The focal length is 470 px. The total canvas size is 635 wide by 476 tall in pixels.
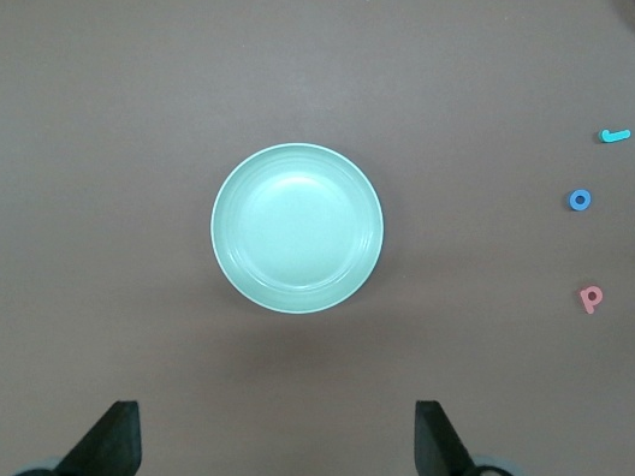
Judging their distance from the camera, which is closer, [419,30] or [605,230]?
[419,30]

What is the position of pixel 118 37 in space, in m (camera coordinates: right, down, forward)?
(-0.229, -0.230, 0.525)

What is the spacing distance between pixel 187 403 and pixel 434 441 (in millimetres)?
524

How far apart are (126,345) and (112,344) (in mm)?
18

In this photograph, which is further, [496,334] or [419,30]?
[496,334]

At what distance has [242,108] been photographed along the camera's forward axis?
0.54 meters

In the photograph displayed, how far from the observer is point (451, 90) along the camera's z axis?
541 mm

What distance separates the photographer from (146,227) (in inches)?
21.84

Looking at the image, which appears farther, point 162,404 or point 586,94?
point 162,404

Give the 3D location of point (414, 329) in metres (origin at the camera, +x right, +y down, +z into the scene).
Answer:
(0.119, 0.113, 0.578)

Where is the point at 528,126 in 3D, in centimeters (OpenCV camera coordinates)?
(24.7, -13.1, 54.8)

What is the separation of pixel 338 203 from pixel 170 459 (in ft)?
1.29

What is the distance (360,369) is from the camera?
0.58 m

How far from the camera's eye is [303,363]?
0.58m

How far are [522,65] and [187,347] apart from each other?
523 mm

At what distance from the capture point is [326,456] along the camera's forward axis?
0.60 metres

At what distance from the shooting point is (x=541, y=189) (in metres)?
0.56

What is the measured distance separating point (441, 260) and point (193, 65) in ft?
1.22

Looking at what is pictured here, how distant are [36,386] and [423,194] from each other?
539mm

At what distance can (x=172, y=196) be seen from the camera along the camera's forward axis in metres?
0.55

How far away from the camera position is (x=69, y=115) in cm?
53.6
